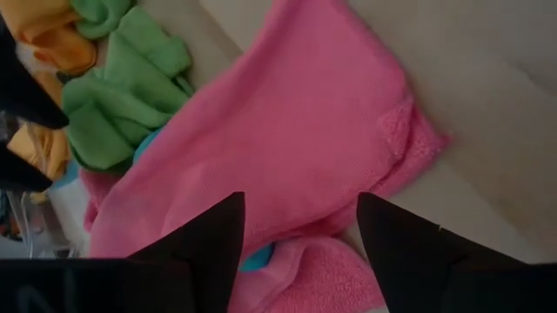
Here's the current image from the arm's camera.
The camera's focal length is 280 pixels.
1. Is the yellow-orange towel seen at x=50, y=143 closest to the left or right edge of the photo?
left
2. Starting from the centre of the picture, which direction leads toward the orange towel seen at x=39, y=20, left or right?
left
